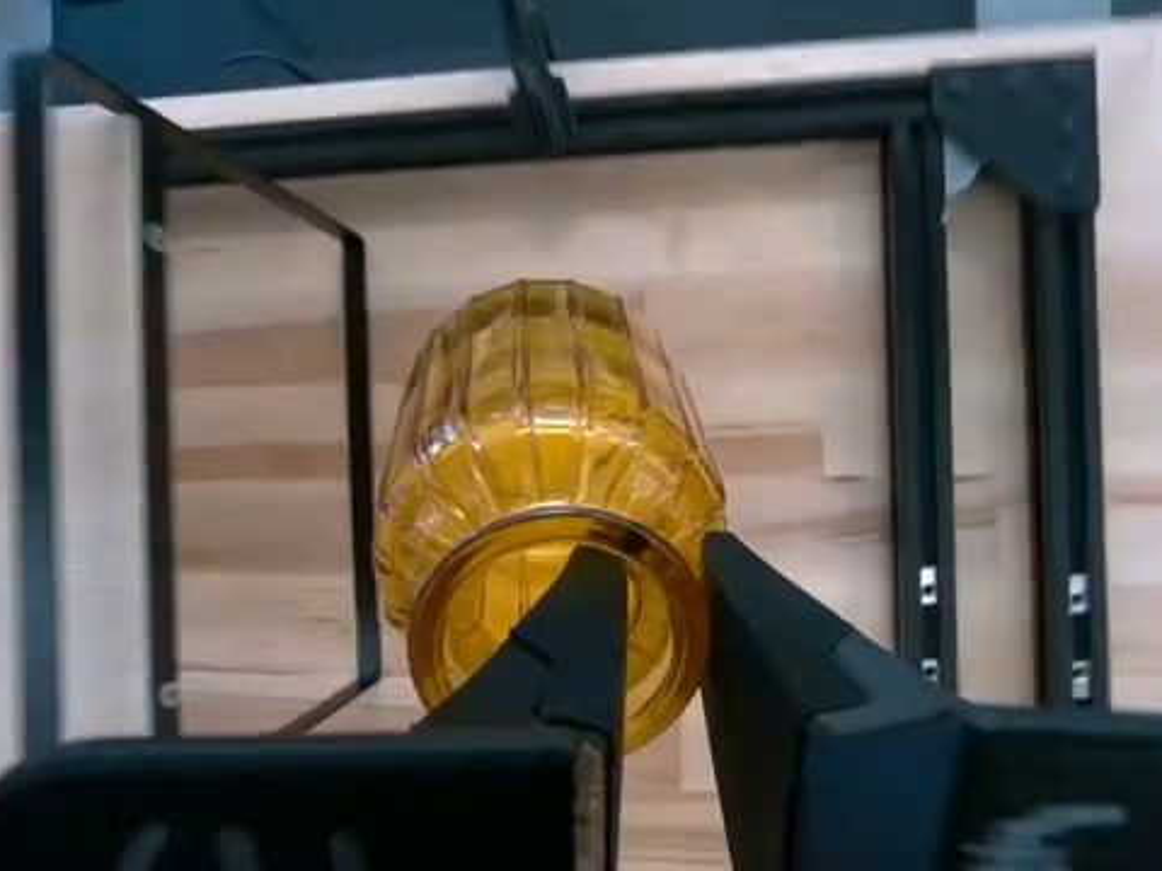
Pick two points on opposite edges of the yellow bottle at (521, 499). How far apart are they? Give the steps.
Actual size: about 4.4 cm
Edges: (386, 471), (701, 536)
Size in pixels = sqrt((701 - 386)^2 + (536 - 471)^2) = 322 px
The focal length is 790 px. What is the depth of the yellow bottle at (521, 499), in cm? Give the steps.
Distance from the camera = focal length * actual size / size in pixels = 790 * 4.4 / 322 = 10.8 cm
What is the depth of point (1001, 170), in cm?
31.0
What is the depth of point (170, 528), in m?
0.221
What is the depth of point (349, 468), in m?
0.361
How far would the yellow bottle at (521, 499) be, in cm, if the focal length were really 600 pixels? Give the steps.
Distance from the camera = focal length * actual size / size in pixels = 600 * 4.4 / 322 = 8.2 cm
